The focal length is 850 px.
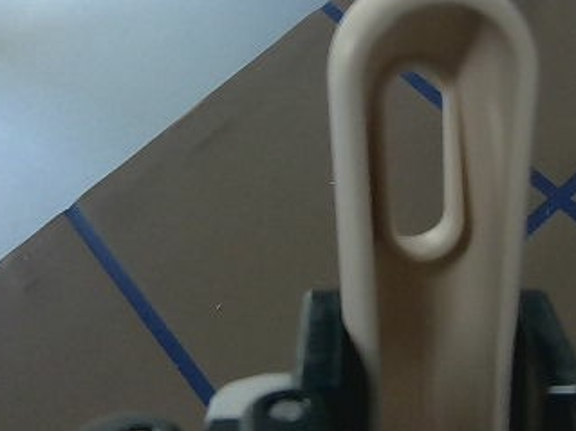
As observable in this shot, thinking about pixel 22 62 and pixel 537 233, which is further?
pixel 22 62

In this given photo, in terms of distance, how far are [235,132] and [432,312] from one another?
0.454 meters

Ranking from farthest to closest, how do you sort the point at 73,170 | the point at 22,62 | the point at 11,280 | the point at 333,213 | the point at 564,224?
the point at 22,62 → the point at 73,170 → the point at 11,280 → the point at 333,213 → the point at 564,224

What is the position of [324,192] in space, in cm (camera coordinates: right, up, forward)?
(2.4, 1.5, 55.8)

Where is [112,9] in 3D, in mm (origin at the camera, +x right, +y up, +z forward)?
(-387, 455, 1873)

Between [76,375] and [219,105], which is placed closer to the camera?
[76,375]

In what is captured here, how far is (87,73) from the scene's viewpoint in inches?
71.30

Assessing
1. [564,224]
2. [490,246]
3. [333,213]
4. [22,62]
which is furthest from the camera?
[22,62]

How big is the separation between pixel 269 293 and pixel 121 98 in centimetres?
129.0

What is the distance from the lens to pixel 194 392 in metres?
0.527

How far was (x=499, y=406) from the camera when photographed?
15.0 cm

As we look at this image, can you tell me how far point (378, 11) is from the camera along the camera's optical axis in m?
0.125

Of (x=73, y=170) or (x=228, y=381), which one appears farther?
(x=73, y=170)

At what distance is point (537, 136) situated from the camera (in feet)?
1.741

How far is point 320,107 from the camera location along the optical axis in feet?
1.927

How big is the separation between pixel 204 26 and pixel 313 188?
128.8 centimetres

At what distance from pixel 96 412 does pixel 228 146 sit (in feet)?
0.624

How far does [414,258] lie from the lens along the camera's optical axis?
0.153 metres

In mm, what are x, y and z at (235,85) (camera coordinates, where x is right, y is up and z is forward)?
(-38, 95, 617)

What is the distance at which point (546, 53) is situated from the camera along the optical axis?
1.819ft

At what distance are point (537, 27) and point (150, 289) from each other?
1.033ft

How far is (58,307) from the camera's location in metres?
0.580

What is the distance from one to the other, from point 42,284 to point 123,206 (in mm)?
73
